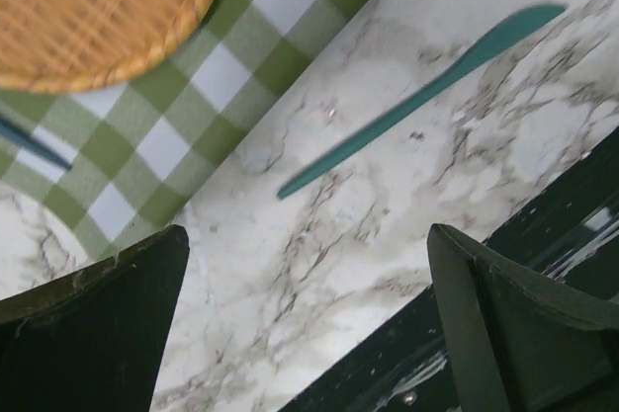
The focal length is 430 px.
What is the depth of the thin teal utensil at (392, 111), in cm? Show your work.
Physical size ~ 17.9 cm
Edge pixels: (285, 184), (552, 3)
Apparent size = sqrt((552 - 285)**2 + (184 - 3)**2) = 323 px
Distance from the camera = focal length * physical size / apparent size = 430 * 17.9 / 323 = 23.8 cm
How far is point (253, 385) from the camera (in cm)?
34.0
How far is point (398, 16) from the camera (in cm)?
22.3
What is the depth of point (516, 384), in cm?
8.4
